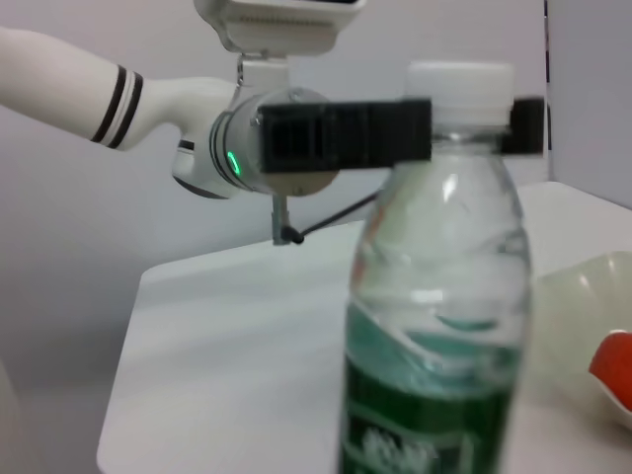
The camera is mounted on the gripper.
Is it the point at (65, 248) or the point at (276, 400) that's closer to the camera? Answer: the point at (276, 400)
Is it the point at (47, 251) or the point at (155, 416) that's closer to the camera? Answer: the point at (155, 416)
Is it the point at (237, 204) or the point at (245, 438) that's closer to the camera? Answer: the point at (245, 438)
In this picture, how far from the camera is the point at (82, 369)? No need to be exact. Say it as you would aloud. Answer: eight hundred forty-seven millimetres
how far away is the point at (82, 369) from the point at (276, 400)
No need to be exact. Say it as you would aloud. Answer: four hundred eighty-seven millimetres
Give an estimate of the distance between the point at (245, 438) and the point at (65, 248). No need to be exact. Say it as you would aloud. Answer: four hundred eighty-two millimetres
